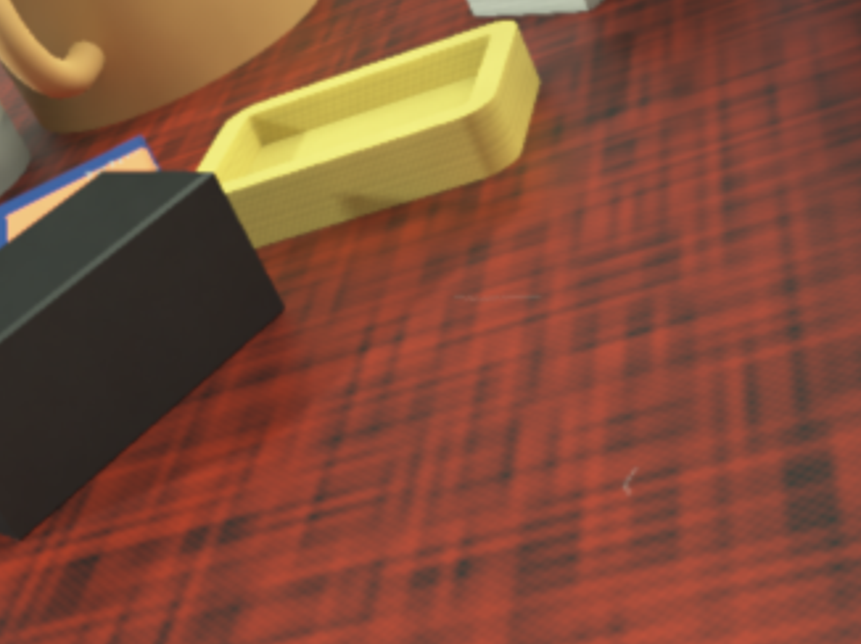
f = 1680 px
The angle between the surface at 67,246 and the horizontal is 0°.
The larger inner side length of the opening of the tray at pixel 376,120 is 60 millimeters.
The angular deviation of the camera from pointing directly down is 64°.
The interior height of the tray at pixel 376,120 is 8 millimeters.
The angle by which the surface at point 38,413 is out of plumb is 0°.
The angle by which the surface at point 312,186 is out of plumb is 0°.
